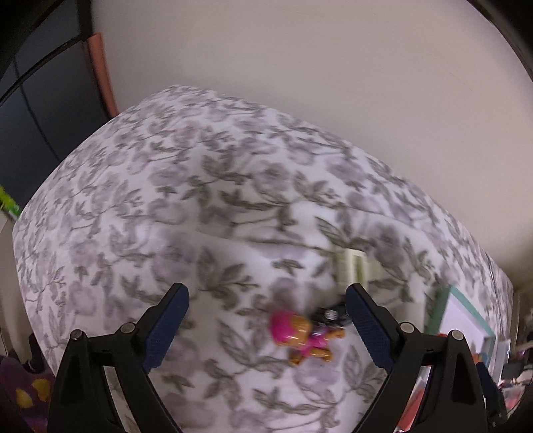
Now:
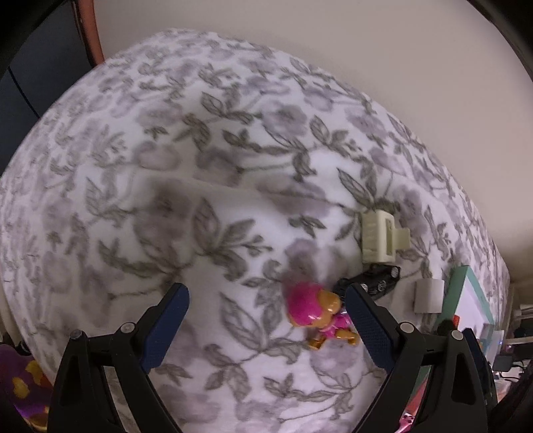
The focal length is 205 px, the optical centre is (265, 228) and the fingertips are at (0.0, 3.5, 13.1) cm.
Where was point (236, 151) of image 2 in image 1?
[230, 208]
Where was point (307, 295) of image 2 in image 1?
[289, 320]
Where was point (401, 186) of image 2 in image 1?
[377, 223]
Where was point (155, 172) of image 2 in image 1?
[167, 225]
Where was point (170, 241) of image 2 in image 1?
[179, 279]
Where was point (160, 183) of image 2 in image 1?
[171, 235]
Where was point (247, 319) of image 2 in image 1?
[239, 340]
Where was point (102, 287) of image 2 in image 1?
[123, 313]
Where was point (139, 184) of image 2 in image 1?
[154, 234]
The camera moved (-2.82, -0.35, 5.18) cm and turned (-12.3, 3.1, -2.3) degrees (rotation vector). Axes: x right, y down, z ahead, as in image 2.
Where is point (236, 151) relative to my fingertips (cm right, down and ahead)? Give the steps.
Same point in image 1: (230, 208)
Lens distortion: too large to triangulate
Depth by eye ≈ 21.2 cm
Right of the camera ≈ -3.2 cm
Down from the camera ≈ -8.4 cm
Offset = (right, down, depth) − fingertips = (-3.2, -8.4, 21.2) − (0.0, 3.5, 13.1) = (-3.2, -11.9, 8.1) cm
Between the fingers? no
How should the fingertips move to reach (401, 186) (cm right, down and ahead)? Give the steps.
Same point in image 1: (377, 223)
Lens distortion: too large to triangulate
Depth by eye ≈ 22.6 cm
Right of the camera ≈ 18.2 cm
Down from the camera ≈ -5.7 cm
Offset = (right, down, depth) − fingertips = (18.2, -5.7, 22.6) − (0.0, 3.5, 13.1) = (18.2, -9.2, 9.5) cm
Between the fingers? no
